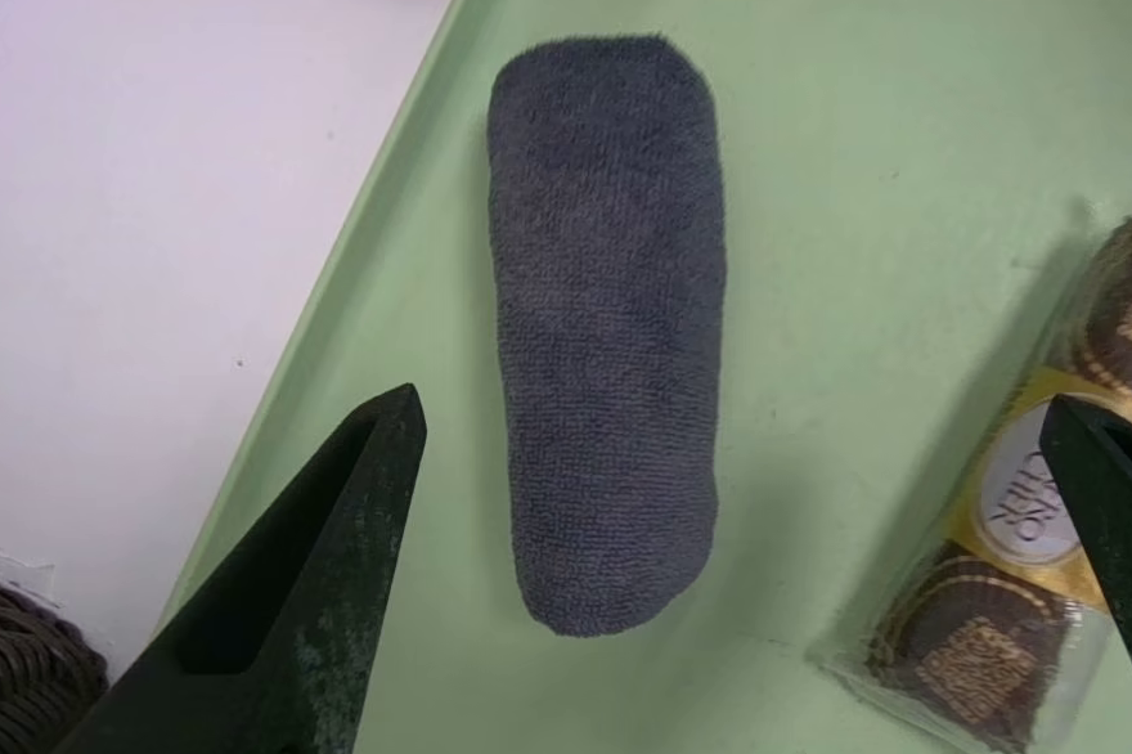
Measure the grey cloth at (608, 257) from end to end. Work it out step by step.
Physical size ~ 12.2 cm
Endpoints: (598, 38), (625, 628)
Apparent size = sqrt((625 - 598)**2 + (628 - 38)**2) = 591 px
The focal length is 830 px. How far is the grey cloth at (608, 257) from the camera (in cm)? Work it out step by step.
Distance from the camera = focal length * physical size / apparent size = 830 * 12.2 / 591 = 17.1 cm
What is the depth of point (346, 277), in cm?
21.8
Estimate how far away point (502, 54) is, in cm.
21.5
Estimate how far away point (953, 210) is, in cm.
20.3
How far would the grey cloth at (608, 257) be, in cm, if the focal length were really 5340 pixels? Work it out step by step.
Distance from the camera = focal length * physical size / apparent size = 5340 * 12.2 / 591 = 110.2 cm
